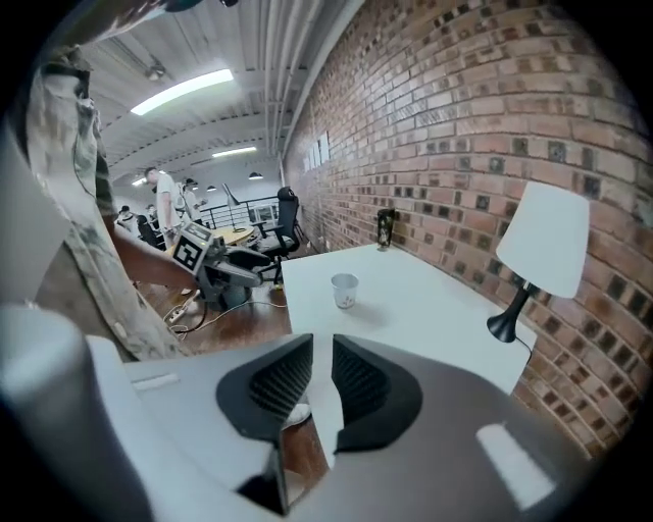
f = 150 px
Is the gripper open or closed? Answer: The gripper is open.
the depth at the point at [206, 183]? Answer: approx. 3.601 m
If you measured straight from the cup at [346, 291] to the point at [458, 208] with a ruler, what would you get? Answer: approx. 0.487 m
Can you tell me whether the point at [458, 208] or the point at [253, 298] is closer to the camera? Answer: the point at [458, 208]
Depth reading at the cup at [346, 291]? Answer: approx. 0.391 m
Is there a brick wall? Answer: Yes, on the right.
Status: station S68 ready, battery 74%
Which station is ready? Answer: Station S68
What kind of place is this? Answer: An office-like indoor workspace
